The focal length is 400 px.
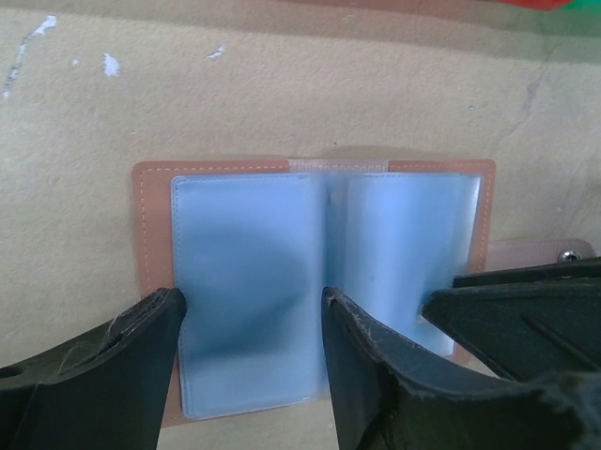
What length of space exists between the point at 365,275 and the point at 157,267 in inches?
3.21

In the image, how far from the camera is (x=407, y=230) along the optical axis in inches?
6.54

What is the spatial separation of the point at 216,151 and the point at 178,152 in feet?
0.045

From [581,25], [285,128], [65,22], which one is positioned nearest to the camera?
[65,22]

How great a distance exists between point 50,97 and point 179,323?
88 millimetres

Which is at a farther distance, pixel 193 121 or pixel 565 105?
pixel 565 105

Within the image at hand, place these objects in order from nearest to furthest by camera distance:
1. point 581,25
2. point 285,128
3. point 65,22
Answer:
1. point 65,22
2. point 285,128
3. point 581,25

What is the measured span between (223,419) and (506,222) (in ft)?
0.540

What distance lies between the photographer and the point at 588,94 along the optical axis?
215 mm

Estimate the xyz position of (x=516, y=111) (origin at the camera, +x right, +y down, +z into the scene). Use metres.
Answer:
(0.102, -0.054, 0.199)

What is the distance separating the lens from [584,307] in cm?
14.1

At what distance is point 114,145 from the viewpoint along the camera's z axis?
0.135m

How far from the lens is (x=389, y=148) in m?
0.177

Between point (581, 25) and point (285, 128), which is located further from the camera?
point (581, 25)

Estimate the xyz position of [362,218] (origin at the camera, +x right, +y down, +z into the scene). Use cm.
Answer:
(2.4, -0.2, 16.0)

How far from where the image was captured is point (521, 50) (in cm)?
19.4

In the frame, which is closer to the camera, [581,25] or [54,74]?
[54,74]

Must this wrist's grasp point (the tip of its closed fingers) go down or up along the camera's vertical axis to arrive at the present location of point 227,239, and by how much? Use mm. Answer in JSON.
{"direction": "up", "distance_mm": 21}

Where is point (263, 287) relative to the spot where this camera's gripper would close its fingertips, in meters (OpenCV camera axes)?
(0.004, -0.002, 0.008)

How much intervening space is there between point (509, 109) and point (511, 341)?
10.9 cm

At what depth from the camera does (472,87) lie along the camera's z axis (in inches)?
7.38

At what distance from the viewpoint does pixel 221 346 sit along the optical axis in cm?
15.4

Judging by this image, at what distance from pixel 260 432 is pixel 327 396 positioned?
34 millimetres

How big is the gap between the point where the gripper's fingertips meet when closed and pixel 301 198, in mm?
42

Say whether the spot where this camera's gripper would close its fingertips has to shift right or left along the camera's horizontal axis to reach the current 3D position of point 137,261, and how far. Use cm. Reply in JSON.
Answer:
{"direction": "left", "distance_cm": 4.1}

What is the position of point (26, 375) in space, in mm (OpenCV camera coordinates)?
(-47, 26, 65)

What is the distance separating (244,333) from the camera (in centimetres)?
15.6
